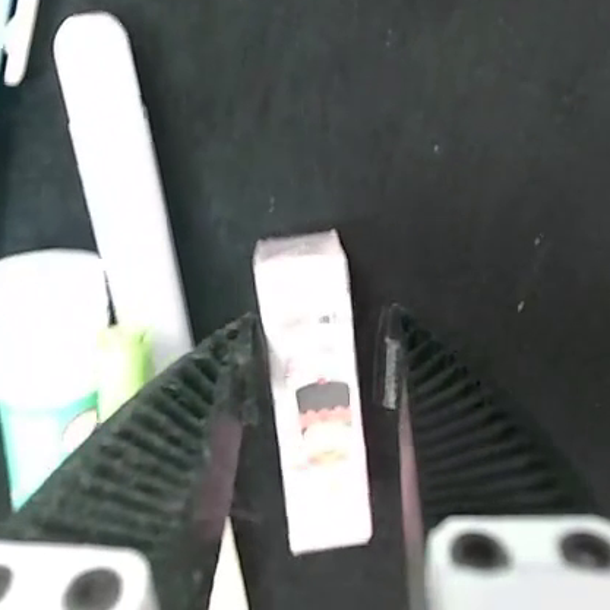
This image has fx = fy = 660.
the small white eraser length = 2.5 inches
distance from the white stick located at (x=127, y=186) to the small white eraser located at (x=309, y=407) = 2.1 inches
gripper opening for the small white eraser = 0.6 inches
